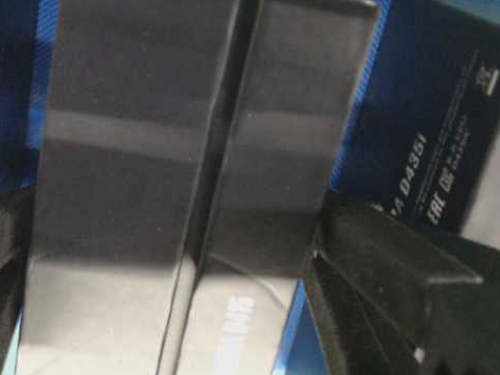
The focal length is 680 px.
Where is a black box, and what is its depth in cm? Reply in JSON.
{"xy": [151, 47], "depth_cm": 11.4}
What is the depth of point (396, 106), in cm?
17.6
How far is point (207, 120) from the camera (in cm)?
11.9
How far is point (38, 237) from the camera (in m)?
0.13
